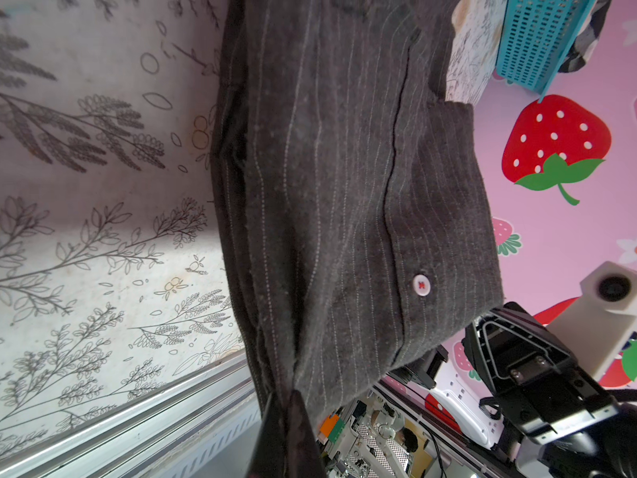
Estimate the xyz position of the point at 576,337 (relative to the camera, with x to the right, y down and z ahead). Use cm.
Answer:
(21.3, 7.8, 24.9)

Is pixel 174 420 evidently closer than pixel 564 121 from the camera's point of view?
Yes

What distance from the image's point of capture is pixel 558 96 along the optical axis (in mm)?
641

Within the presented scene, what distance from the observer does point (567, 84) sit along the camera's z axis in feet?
2.084

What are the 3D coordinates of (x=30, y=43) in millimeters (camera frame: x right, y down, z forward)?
(-77, -49, 65)

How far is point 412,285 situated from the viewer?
0.569 ft

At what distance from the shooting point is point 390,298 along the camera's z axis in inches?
6.36

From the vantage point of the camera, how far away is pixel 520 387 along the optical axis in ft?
0.767

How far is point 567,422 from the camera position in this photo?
0.221 meters

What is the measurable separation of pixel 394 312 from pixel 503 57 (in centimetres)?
64.7

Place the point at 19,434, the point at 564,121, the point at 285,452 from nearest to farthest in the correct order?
the point at 285,452 < the point at 19,434 < the point at 564,121

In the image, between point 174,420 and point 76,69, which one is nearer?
point 76,69

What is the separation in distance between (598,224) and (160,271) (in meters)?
0.797

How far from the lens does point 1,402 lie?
85 mm

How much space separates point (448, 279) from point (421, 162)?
0.282ft

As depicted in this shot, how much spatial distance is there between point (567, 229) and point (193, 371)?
29.97 inches

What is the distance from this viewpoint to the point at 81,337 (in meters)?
0.102
